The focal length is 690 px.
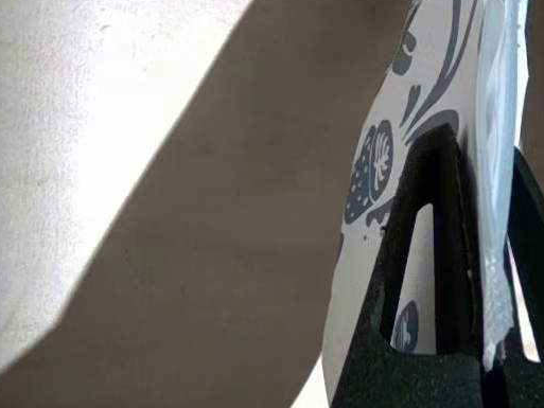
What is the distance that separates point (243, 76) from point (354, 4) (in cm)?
5.9

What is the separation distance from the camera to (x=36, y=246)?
187 millimetres

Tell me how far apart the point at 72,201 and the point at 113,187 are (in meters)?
0.01

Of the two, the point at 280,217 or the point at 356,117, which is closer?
the point at 280,217

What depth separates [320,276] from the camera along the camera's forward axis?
0.730 feet

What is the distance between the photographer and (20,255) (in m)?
0.19

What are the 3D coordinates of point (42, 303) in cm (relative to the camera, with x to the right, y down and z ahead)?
(-5.5, 2.4, 18.6)

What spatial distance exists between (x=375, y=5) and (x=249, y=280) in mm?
116

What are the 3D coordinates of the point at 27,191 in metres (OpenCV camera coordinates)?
(-0.060, -0.004, 0.188)

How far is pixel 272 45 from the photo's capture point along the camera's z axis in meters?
0.23

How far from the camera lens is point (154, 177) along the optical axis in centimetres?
20.1

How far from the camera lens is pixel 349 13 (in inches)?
9.69

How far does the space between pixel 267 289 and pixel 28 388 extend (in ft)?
0.22

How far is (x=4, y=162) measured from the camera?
0.619 feet

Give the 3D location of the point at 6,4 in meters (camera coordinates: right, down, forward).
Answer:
(-0.068, -0.053, 0.194)

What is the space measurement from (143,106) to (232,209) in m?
0.04

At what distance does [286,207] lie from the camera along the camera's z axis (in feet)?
0.72

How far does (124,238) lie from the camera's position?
0.19 m

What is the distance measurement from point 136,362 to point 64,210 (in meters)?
0.04
